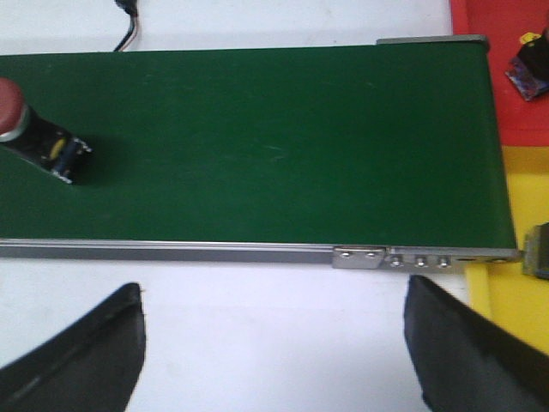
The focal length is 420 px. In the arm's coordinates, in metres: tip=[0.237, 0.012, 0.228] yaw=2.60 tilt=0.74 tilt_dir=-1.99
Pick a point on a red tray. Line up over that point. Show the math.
Red tray: at (503, 21)
Where the gripper would land: (314, 345)
Error right in the image: about 0.186 m
Error up in the image: about 0.273 m
Image right, in the arm's axes = (cos(yaw), sin(yaw)) = (cos(2.60), sin(2.60)) = (-0.857, 0.516)
Image up, in the arm's axes = (-sin(yaw), cos(yaw)) = (-0.516, -0.857)
Move = error right * image right + error up * image up = 0.186 * (-0.857, 0.516) + 0.273 * (-0.516, -0.857) = (-0.300, -0.138) m
Target = tip + move = (0.237, 0.012) + (-0.300, -0.138) = (-0.063, -0.126) m
Length of the move = sqrt((-0.300)^2 + (-0.138)^2) = 0.330 m
Lined up already (within 0.02 m)? 0.330 >= 0.02, so no
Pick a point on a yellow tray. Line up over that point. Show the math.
Yellow tray: at (511, 298)
Where the gripper would land: (314, 345)
Error right in the image: about 0.144 m
Error up in the image: about 0.030 m
Image right, in the arm's axes = (cos(yaw), sin(yaw)) = (cos(2.60), sin(2.60)) = (-0.857, 0.516)
Image up, in the arm's axes = (-sin(yaw), cos(yaw)) = (-0.516, -0.857)
Move = error right * image right + error up * image up = 0.144 * (-0.857, 0.516) + 0.030 * (-0.516, -0.857) = (-0.139, 0.049) m
Target = tip + move = (0.237, 0.012) + (-0.139, 0.049) = (0.098, 0.061) m
Length of the move = sqrt((-0.139)^2 + 0.049^2) = 0.147 m
Lined up already (within 0.02 m)? 0.147 >= 0.02, so no
